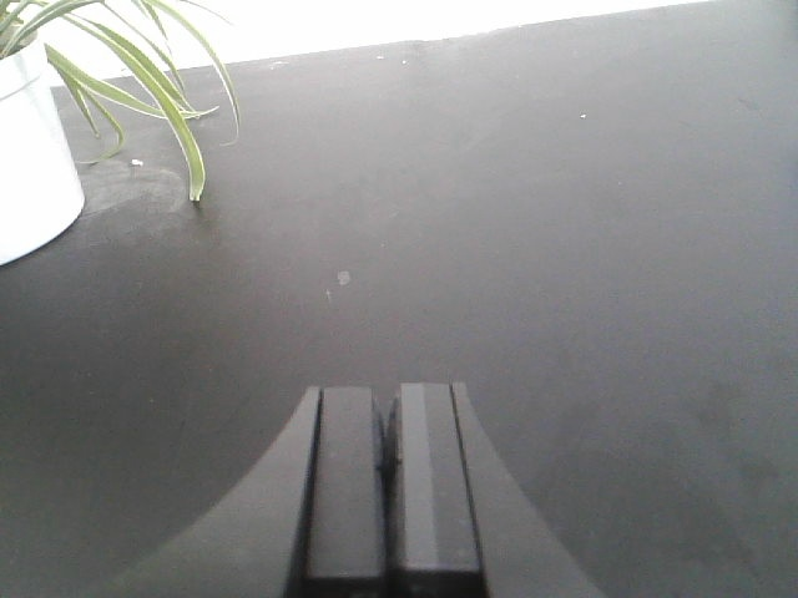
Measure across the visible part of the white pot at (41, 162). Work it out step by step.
Actual span ~ 14.2 cm
Endpoints: (41, 42), (41, 244)
Span in the image = 244 - 42 = 202 px
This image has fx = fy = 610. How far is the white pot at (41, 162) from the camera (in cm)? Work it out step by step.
Depth = focal length * actual span / span in the image = 610 * 14.2 / 202 = 42.9 cm
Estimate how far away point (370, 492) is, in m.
0.090
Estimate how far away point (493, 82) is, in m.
0.604
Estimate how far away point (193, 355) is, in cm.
33.7
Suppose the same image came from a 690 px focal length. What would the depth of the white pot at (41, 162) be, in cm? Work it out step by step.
Depth = focal length * actual span / span in the image = 690 * 14.2 / 202 = 48.5 cm
